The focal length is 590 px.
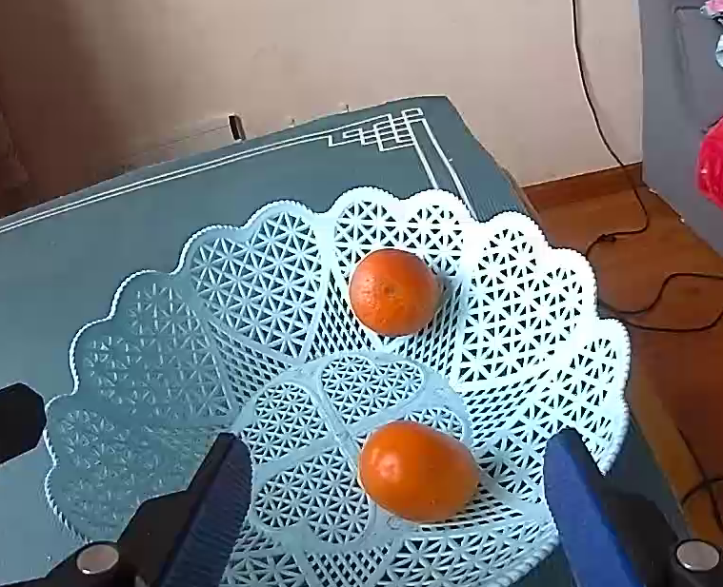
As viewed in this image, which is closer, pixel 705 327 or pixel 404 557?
pixel 404 557

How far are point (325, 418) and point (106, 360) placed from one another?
97mm

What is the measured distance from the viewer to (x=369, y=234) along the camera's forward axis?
11.20 inches

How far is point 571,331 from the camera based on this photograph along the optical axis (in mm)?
212

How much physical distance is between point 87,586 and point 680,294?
1430 mm

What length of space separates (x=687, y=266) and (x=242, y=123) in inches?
46.65

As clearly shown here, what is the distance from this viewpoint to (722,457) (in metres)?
0.898

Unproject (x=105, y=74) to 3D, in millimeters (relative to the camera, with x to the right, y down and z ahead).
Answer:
(-641, -538, 1283)

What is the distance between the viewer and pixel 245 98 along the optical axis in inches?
54.24

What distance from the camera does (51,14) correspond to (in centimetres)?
116.6

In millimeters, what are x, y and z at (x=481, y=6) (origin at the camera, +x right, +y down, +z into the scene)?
(290, -715, 1309)

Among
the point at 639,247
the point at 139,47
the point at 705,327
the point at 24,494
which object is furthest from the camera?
the point at 639,247

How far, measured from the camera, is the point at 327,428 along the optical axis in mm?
241

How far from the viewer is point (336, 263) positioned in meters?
0.288

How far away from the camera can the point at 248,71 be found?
52.76 inches

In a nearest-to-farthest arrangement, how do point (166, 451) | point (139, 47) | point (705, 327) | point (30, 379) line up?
point (166, 451), point (30, 379), point (705, 327), point (139, 47)

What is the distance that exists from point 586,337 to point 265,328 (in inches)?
5.92

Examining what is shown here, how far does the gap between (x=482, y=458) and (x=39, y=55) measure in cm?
147.3

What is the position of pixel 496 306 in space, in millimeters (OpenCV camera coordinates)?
(58, 6, 249)

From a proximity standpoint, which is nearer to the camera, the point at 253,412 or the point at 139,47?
the point at 253,412

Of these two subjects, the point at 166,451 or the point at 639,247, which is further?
the point at 639,247

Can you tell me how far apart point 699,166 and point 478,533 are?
1.383 meters

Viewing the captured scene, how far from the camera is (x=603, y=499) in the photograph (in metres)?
0.086
